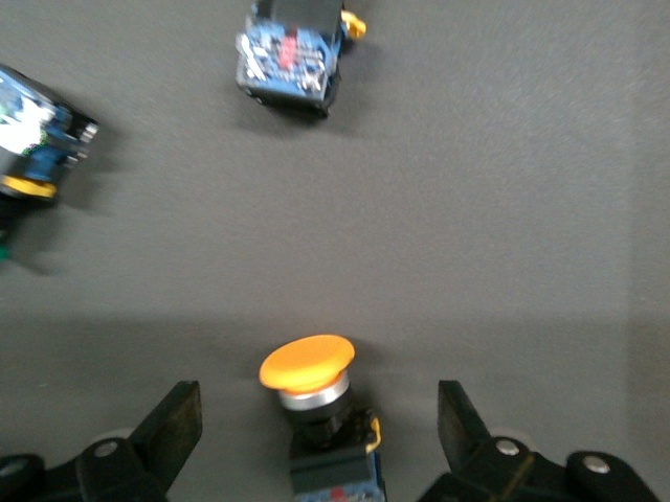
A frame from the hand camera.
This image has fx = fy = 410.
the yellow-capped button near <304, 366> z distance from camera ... 17 centimeters
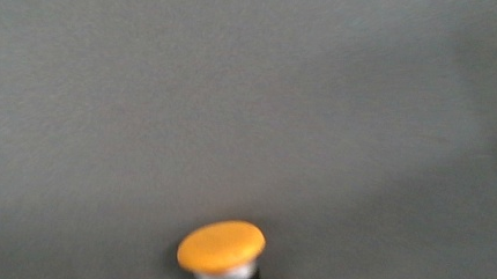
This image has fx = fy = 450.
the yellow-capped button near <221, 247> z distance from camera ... 20 centimeters
